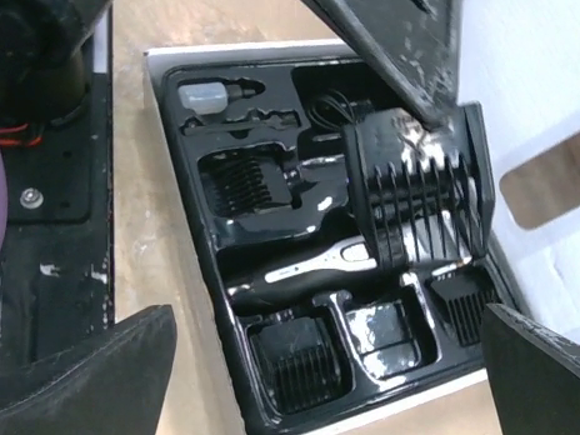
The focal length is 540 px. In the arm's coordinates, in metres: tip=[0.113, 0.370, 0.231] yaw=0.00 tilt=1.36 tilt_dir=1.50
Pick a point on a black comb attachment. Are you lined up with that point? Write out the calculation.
Black comb attachment: at (463, 289)
Where the gripper would land if lowered vertically: (233, 434)
Error right in the image: about 0.143 m
Error up in the image: about 0.097 m
Image right, in the arm's axes = (cos(yaw), sin(yaw)) = (cos(0.00), sin(0.00)) = (1.000, 0.000)
Image up, in the arm's axes = (-sin(yaw), cos(yaw)) = (0.000, 1.000)
Move = error right * image right + error up * image up = 0.143 * (1.000, 0.000) + 0.097 * (0.000, 1.000) = (0.143, 0.097) m
Goal = tip + move = (0.113, 0.370) + (0.143, 0.097) = (0.256, 0.467) m
Length of the move = sqrt(0.143^2 + 0.097^2) = 0.173 m
Lined up (within 0.02 m)? 0.173 >= 0.02, so no
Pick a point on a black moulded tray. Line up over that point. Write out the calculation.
Black moulded tray: at (374, 339)
Where the gripper would land if lowered vertically: (233, 434)
Error right in the image: about 0.078 m
Error up in the image: about 0.055 m
Image right, in the arm's axes = (cos(yaw), sin(yaw)) = (cos(0.00), sin(0.00)) = (1.000, 0.000)
Image up, in the arm's axes = (-sin(yaw), cos(yaw)) = (0.000, 1.000)
Move = error right * image right + error up * image up = 0.078 * (1.000, 0.000) + 0.055 * (0.000, 1.000) = (0.078, 0.055) m
Goal = tip + move = (0.113, 0.370) + (0.078, 0.055) = (0.191, 0.425) m
Length of the move = sqrt(0.078^2 + 0.055^2) = 0.095 m
Lined up already (within 0.02 m)? 0.095 >= 0.02, so no
